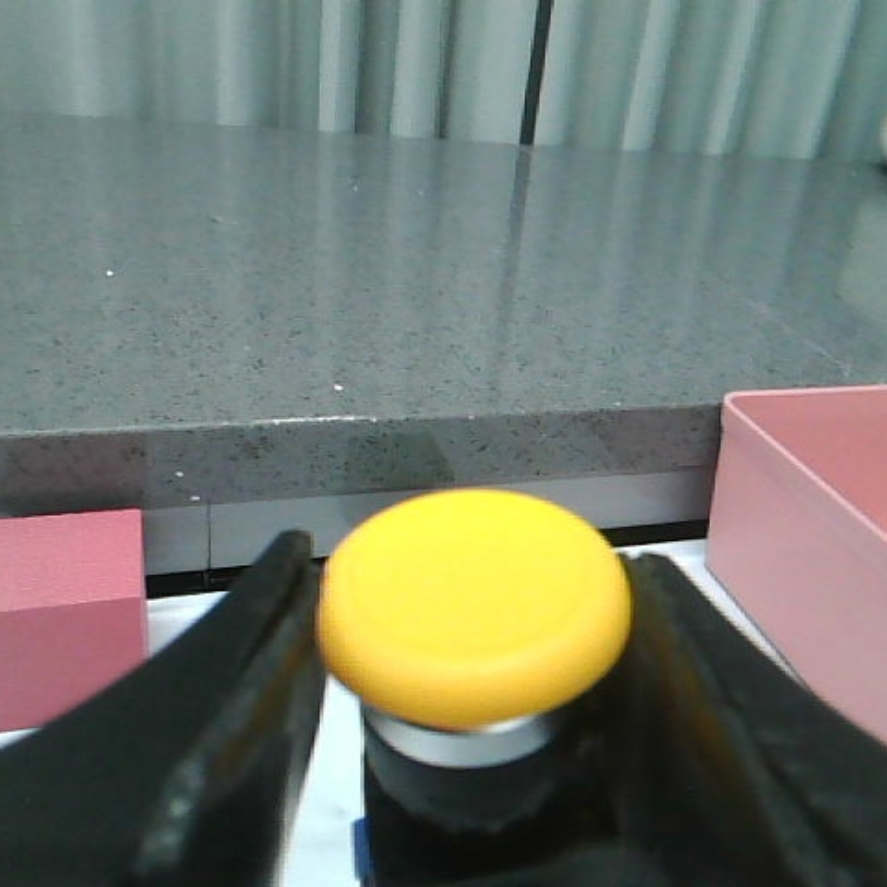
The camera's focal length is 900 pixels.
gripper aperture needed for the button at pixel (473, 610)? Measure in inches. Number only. 1.4
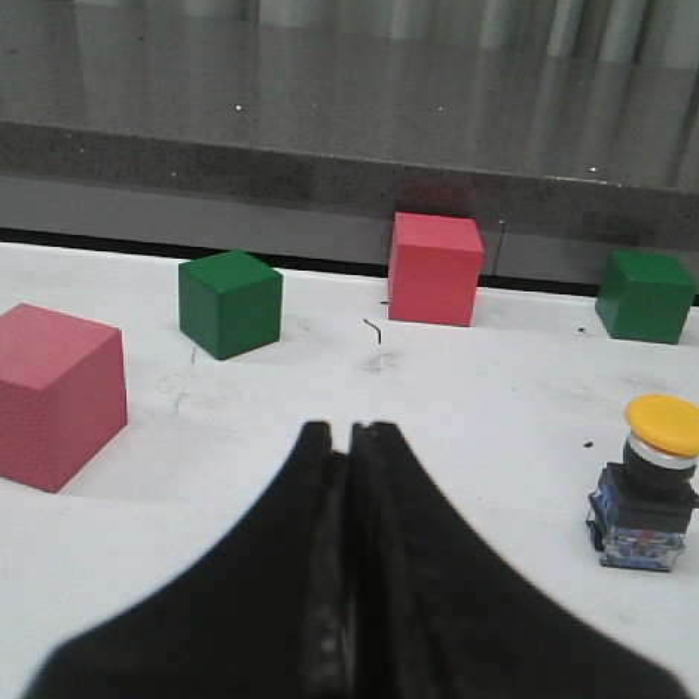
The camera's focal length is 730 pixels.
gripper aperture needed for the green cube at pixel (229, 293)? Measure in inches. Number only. 2.5
